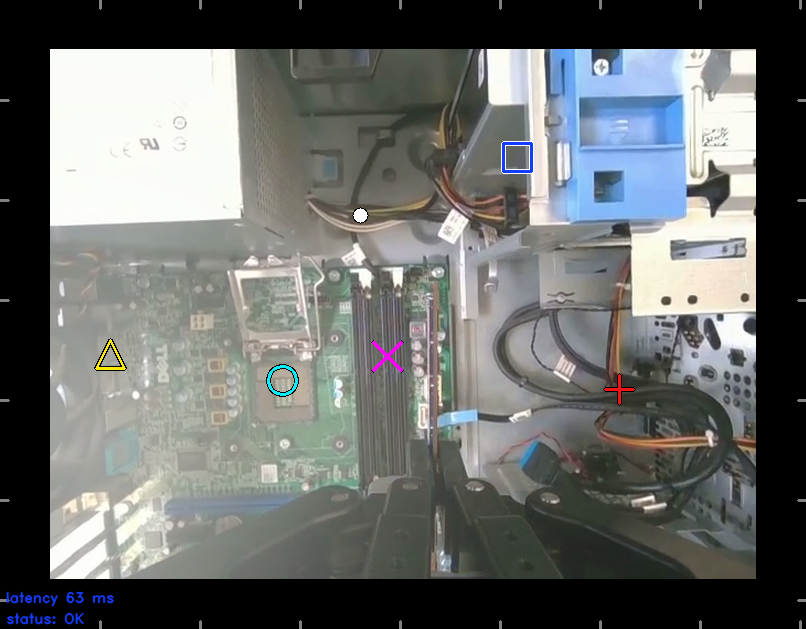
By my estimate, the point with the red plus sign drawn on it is 28.3 cm from the camera.
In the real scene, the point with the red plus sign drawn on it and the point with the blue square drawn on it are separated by 16.5 cm, point to point.
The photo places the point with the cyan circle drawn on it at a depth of 30.2 cm.
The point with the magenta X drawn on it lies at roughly 29.8 cm from the camera.
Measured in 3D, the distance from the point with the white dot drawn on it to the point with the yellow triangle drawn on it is 19.7 cm.
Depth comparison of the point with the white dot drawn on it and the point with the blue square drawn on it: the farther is the point with the white dot drawn on it.
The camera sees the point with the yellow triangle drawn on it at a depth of 29.7 cm.
